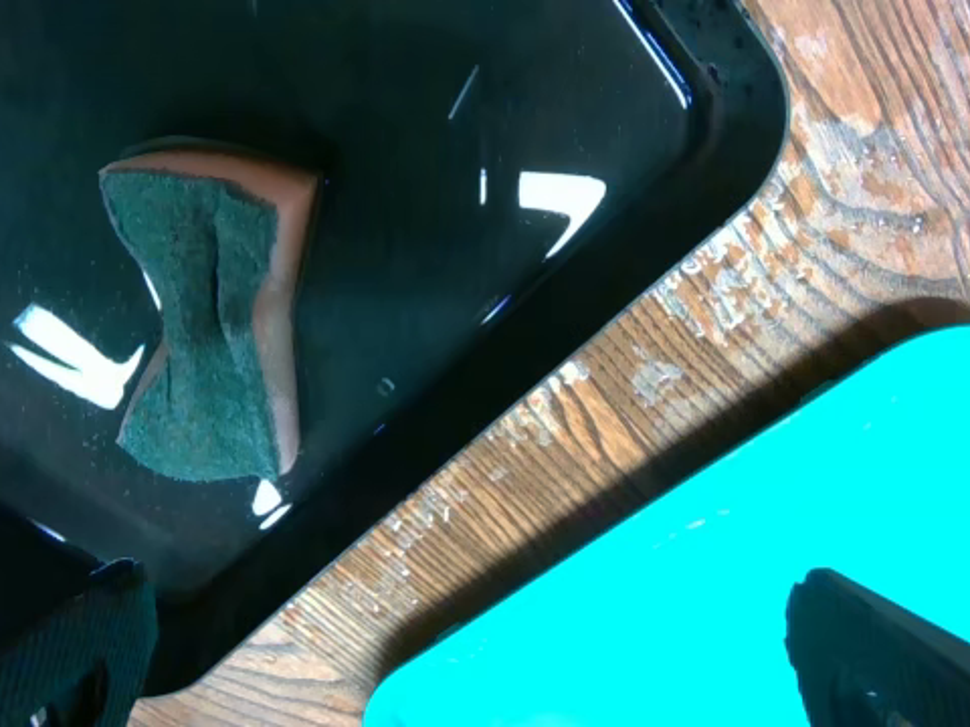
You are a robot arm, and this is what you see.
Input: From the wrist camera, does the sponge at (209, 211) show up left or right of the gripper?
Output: left
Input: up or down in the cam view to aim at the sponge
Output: up
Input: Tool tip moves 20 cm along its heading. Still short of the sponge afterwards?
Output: nope
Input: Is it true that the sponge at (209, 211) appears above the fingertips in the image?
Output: yep
